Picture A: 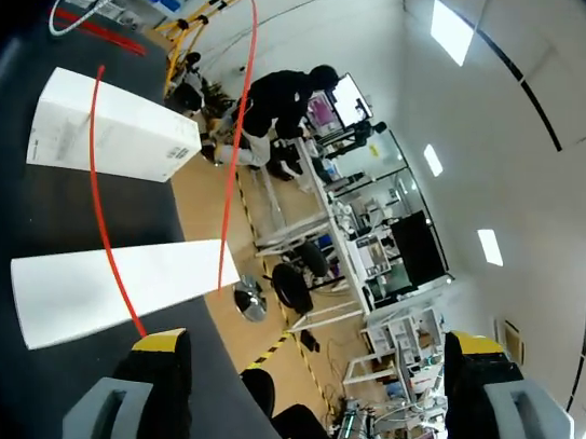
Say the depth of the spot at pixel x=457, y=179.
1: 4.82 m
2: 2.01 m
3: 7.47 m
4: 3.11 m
4
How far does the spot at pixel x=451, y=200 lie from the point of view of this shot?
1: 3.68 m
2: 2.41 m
1
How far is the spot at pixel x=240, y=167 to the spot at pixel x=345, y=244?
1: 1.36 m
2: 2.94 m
1
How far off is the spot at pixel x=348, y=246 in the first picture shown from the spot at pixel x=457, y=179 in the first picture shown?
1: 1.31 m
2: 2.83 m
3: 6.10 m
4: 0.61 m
2
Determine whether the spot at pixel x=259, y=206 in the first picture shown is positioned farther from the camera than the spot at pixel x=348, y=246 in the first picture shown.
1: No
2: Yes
2
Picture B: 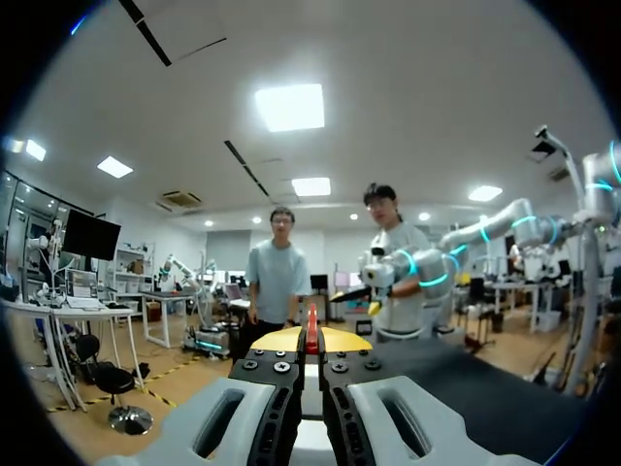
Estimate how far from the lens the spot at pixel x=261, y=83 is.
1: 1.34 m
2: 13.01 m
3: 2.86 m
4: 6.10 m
1
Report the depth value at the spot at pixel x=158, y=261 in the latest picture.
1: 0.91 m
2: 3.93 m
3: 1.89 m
2
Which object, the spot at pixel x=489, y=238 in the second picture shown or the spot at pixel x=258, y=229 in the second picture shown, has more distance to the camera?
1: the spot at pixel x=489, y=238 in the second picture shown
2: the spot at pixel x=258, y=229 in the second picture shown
2
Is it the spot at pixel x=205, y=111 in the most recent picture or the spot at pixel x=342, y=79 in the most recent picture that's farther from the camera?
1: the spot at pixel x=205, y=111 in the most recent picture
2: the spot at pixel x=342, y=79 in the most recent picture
1
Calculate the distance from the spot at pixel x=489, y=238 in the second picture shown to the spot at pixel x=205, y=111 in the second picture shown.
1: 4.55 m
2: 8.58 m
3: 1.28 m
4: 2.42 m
4
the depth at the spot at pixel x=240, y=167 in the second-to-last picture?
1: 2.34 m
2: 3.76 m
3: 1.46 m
1
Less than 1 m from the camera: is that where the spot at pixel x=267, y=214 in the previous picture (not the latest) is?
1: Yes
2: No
2
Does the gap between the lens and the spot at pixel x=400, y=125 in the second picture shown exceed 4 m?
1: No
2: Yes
1
